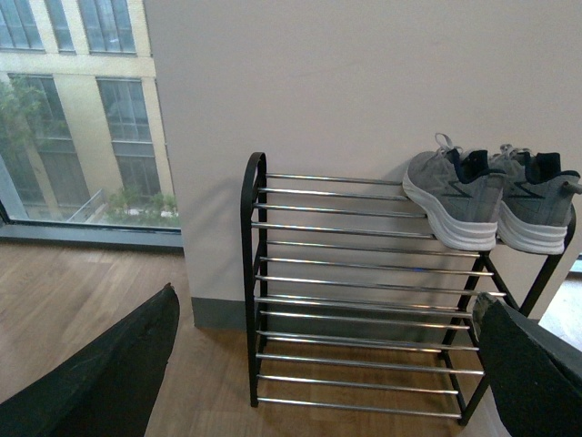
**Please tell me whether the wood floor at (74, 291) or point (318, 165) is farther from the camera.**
wood floor at (74, 291)

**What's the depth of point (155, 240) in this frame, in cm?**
136.9

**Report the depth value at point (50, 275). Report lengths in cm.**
121.6

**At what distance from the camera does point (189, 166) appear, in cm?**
64.1

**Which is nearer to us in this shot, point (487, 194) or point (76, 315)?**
point (487, 194)

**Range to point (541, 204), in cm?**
41.6

